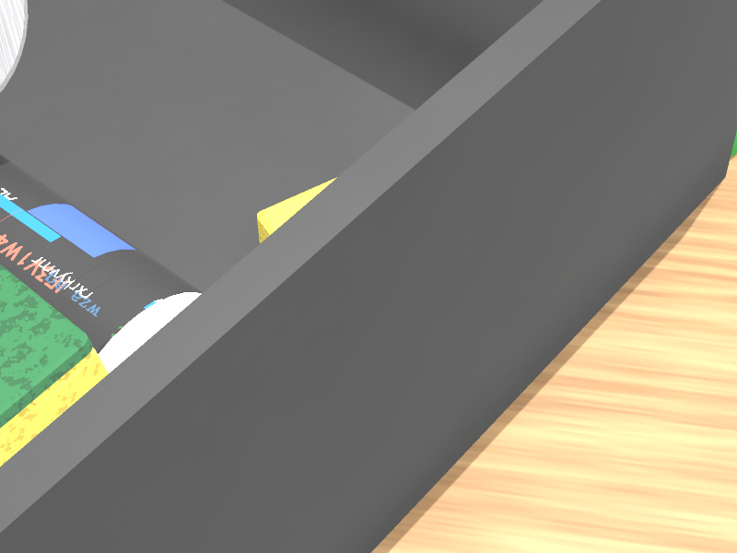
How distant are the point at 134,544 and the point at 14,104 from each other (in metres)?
0.32

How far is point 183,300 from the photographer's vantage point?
1.605 feet

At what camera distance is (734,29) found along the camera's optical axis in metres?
0.54

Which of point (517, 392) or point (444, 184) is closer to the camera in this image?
point (444, 184)

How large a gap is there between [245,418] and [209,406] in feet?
0.07

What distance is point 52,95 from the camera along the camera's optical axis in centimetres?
65.4

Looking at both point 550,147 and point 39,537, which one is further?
point 550,147

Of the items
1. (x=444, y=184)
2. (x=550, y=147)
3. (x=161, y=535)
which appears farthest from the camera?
(x=550, y=147)

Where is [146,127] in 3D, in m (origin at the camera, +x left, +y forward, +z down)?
(0.093, 0.640, -0.062)

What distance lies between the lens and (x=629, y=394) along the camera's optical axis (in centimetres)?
55.3

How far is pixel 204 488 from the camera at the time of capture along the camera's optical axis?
39.0 cm

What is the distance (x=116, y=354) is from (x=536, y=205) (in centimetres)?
13.8

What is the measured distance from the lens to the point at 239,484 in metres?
0.41

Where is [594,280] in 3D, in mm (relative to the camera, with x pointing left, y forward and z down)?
(-82, 556, 2)

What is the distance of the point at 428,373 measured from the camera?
473 mm

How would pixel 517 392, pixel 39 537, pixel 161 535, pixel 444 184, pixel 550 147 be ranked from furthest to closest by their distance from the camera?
pixel 517 392
pixel 550 147
pixel 444 184
pixel 161 535
pixel 39 537

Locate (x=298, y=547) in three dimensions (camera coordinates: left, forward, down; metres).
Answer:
(0.021, 0.460, 0.081)

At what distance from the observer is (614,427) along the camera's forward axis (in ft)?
1.78

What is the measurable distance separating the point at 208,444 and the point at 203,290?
0.21 meters

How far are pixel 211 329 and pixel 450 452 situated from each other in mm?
185

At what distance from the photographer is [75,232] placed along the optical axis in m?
0.51

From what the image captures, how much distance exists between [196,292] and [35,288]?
52 mm

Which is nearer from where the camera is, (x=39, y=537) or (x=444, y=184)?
(x=39, y=537)
